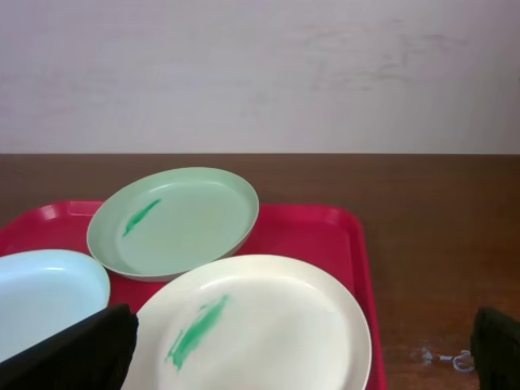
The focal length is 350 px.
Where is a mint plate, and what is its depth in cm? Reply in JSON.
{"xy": [174, 221], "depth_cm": 43.4}
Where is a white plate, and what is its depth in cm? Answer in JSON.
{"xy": [256, 324], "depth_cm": 29.9}
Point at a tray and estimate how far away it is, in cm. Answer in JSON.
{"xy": [326, 234], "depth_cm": 41.4}
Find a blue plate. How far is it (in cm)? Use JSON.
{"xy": [23, 303], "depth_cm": 32.0}
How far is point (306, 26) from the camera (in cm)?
52.6
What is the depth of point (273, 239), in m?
0.41
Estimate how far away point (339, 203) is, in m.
0.48
